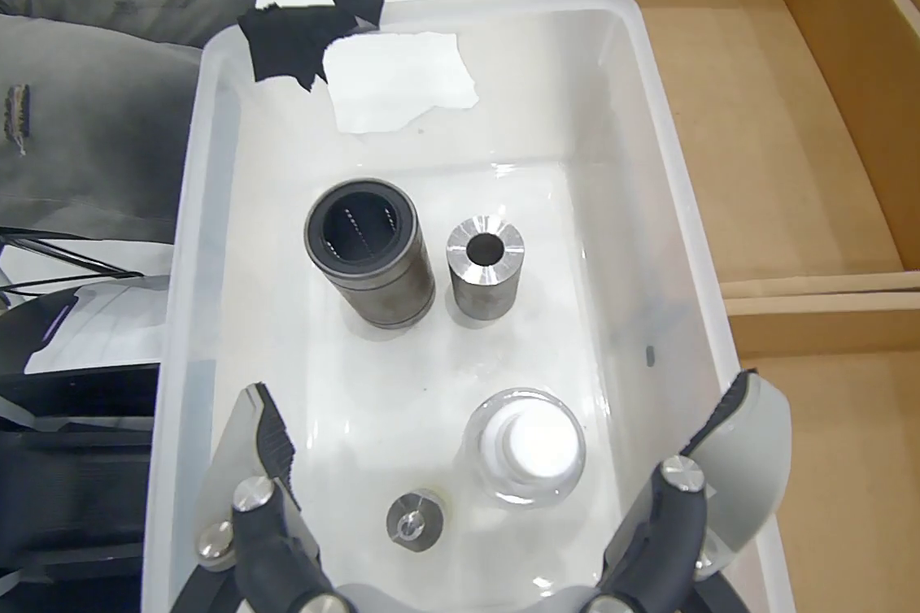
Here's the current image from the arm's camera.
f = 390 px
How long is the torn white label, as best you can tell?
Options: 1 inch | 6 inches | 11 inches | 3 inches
3 inches
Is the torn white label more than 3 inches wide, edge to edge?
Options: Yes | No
No
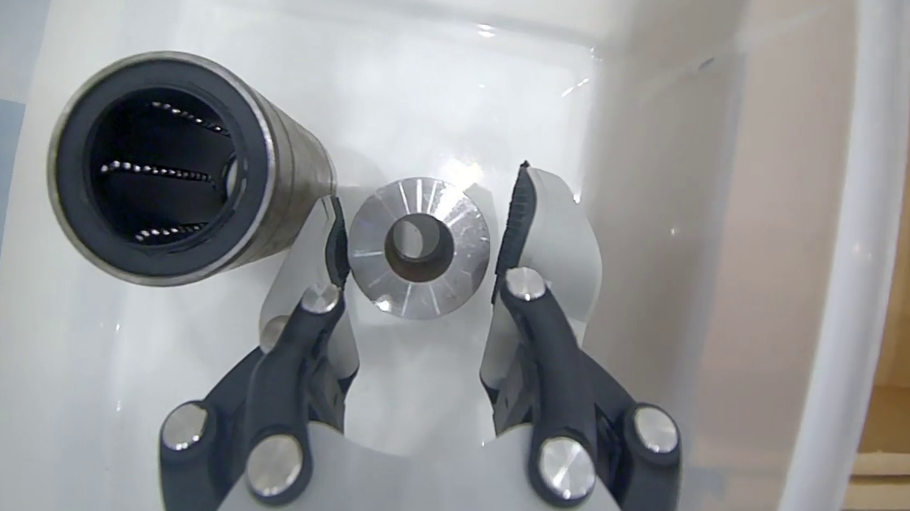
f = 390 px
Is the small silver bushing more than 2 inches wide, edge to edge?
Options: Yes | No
No
